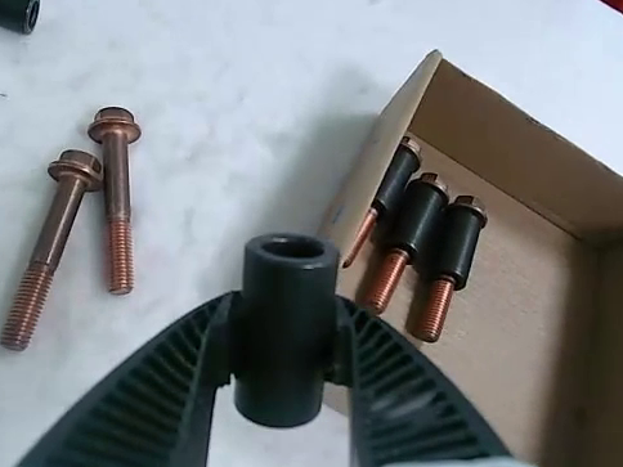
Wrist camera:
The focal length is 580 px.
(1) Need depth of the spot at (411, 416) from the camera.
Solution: The camera is 93 mm from the spot at (411, 416).
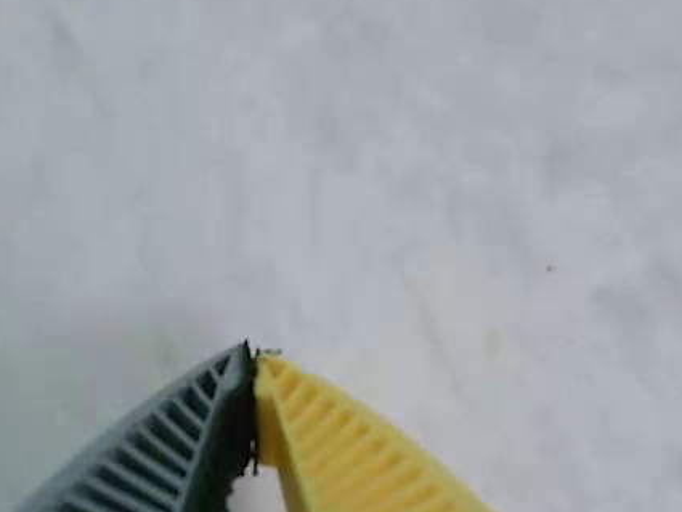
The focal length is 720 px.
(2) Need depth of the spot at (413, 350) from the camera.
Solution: The camera is 146 mm from the spot at (413, 350).
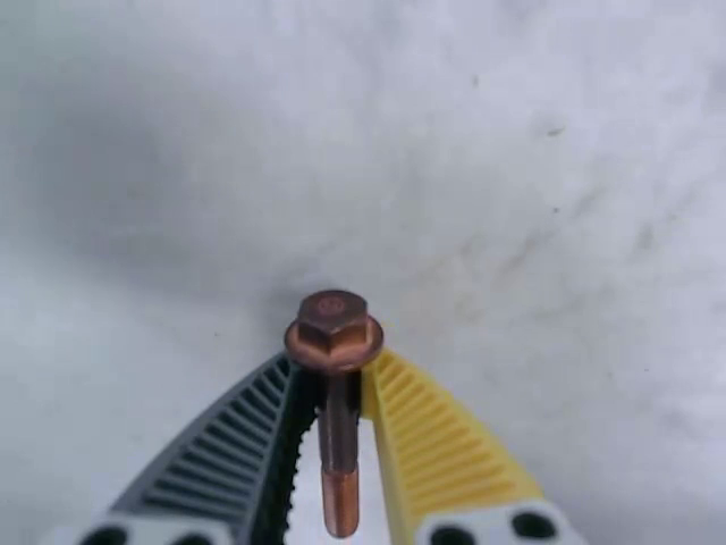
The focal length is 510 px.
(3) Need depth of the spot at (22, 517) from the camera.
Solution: The camera is 200 mm from the spot at (22, 517).
